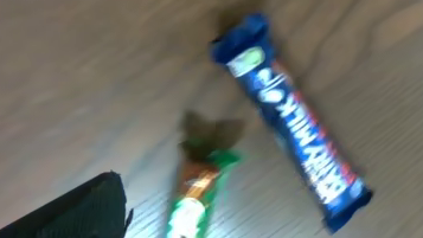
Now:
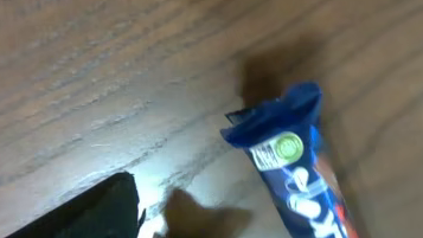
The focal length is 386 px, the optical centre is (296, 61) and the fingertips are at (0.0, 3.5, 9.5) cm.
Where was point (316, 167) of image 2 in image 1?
[274, 66]
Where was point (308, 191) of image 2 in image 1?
[270, 83]
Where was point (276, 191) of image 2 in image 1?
[249, 89]
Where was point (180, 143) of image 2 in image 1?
[186, 78]
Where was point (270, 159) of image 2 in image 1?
[242, 67]
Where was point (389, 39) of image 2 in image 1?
out of view
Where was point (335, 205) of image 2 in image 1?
[293, 93]
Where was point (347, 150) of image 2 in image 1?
[299, 66]
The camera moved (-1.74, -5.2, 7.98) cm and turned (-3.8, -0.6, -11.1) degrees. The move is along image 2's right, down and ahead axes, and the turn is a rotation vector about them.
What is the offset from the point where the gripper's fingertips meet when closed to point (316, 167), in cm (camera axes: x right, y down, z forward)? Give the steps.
In image 1: (274, 66)
Lens distortion: small
Without the rotation = (274, 66) rotated by (3.8, 0.6, 11.1) degrees = (280, 37)
Disparity in y = 37 - 167 = -130 px
Pixels from centre = 37 - 61 = -24 px
Depth = (focal length × move down - pixels from centre × move ahead) / disparity = (386 × (-5.2) - (-24) × 7.98) / (-130) = (-2007.2 - (-191.52)) / (-130) = -1815.68 / (-130) = 14.0 cm
Right of the camera = (x - centre x) × depth / focal length = (316 - 296) × 14.0 / 386 = 0.7 cm
Down from the camera = (y - centre y) × depth / focal length = (167 - 61) × 14.0 / 386 = 3.8 cm
Offset = (right, down, depth) - fingertips = (0.7, 3.8, 14.0) - (0.0, 3.5, 9.5) = (0.7, 0.3, 4.5) cm
Between the fingers? no
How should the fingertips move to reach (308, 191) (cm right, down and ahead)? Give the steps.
In image 1: (270, 83)
Lens distortion: small
Without the rotation = (270, 83) rotated by (3.8, 0.6, 11.1) degrees = (273, 53)
Disparity in y = 53 - 191 = -138 px
Pixels from centre = 53 - 61 = -8 px
Depth = (focal length × move down - pixels from centre × move ahead) / disparity = (386 × (-5.2) - (-8) × 7.98) / (-138) = (-2007.2 - (-63.84)) / (-138) = -1943.36 / (-138) = 14.1 cm
Right of the camera = (x - centre x) × depth / focal length = (308 - 296) × 14.1 / 386 = 0.4 cm
Down from the camera = (y - centre y) × depth / focal length = (191 - 61) × 14.1 / 386 = 4.7 cm
Offset = (right, down, depth) - fingertips = (0.4, 4.7, 14.1) - (0.0, 3.5, 9.5) = (0.4, 1.2, 4.6) cm
Between the fingers? no
